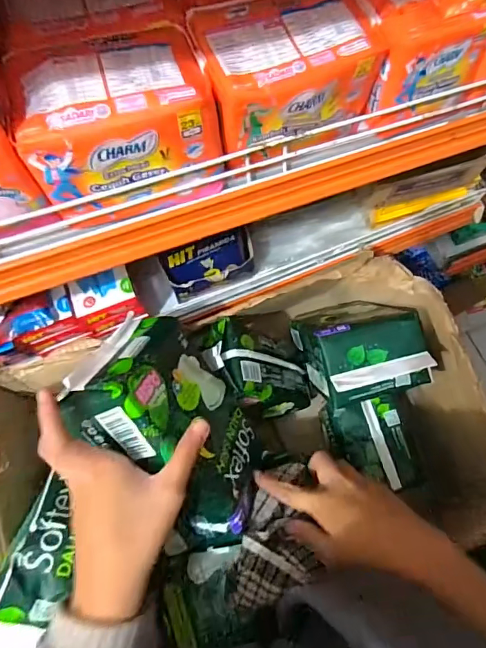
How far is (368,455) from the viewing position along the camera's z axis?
0.482 metres

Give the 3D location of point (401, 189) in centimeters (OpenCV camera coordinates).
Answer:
(18.8, -16.0, 49.3)

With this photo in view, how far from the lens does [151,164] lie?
311mm

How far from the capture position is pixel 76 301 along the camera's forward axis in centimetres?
47.5

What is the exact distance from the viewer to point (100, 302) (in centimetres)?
47.6

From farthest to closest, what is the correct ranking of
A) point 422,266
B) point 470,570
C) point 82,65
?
1. point 422,266
2. point 470,570
3. point 82,65

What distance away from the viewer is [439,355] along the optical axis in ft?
1.604

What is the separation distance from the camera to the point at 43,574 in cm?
37.5

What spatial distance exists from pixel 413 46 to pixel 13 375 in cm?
45.9

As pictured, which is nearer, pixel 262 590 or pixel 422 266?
pixel 262 590

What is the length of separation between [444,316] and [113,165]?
0.363 m

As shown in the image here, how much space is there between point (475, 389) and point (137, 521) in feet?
1.094

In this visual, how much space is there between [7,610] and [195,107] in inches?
15.31

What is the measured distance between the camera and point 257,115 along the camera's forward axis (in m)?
0.305

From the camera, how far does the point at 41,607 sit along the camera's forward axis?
0.372m

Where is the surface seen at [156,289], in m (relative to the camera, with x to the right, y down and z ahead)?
(-0.106, -0.045, 0.563)

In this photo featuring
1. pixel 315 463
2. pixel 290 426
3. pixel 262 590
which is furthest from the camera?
pixel 290 426

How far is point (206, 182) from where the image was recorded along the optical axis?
348 millimetres

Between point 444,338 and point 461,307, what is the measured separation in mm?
555

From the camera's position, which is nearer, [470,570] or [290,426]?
[470,570]

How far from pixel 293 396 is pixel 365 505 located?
0.587 ft

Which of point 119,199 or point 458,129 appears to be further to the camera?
point 458,129

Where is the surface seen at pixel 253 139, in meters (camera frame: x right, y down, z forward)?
(0.008, -0.143, 0.328)
